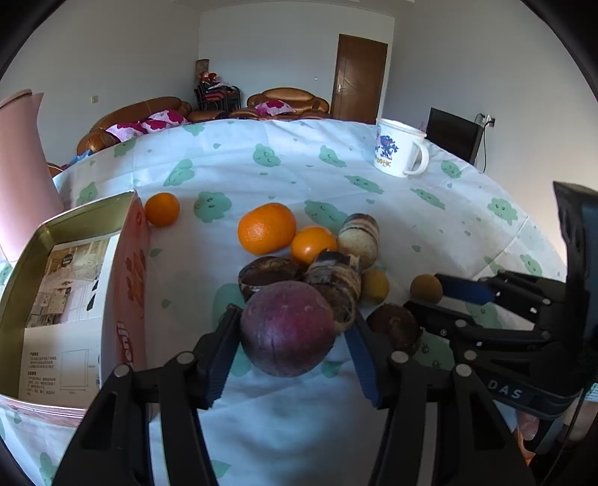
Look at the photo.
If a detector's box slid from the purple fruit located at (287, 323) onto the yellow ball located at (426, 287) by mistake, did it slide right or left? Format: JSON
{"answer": "right"}

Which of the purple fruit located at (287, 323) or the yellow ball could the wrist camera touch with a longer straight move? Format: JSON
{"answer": "the yellow ball"}

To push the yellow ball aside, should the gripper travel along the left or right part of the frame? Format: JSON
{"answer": "right"}

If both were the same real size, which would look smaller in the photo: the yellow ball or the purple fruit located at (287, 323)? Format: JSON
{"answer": "the yellow ball"}

